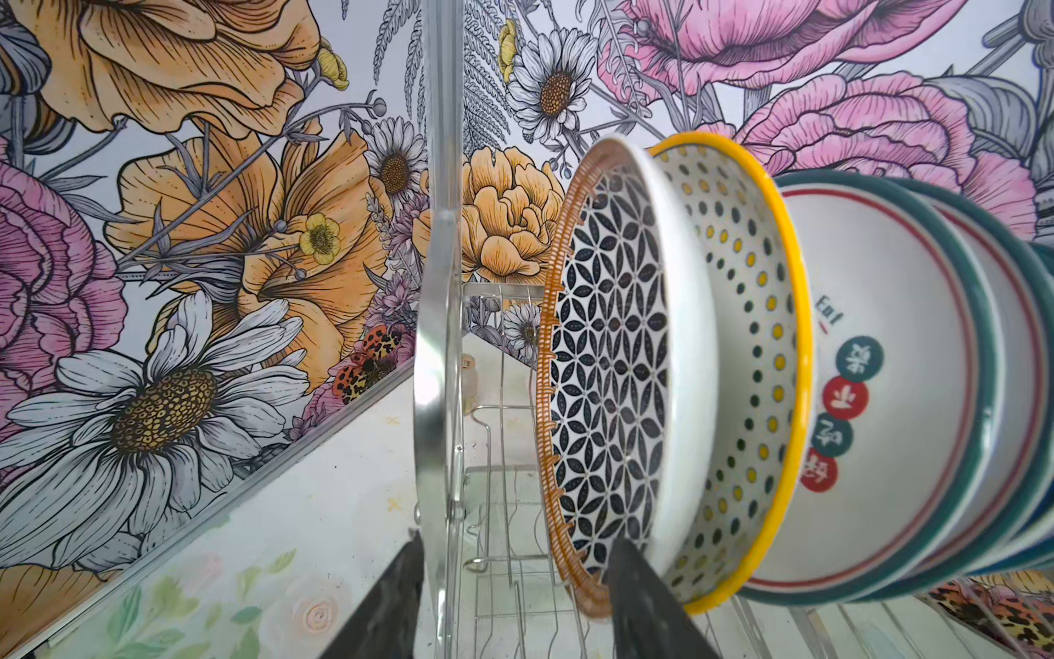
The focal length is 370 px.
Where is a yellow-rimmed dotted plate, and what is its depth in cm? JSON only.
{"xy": [730, 195], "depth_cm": 13.6}
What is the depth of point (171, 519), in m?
0.454
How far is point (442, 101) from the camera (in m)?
0.520
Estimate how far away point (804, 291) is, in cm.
9.9
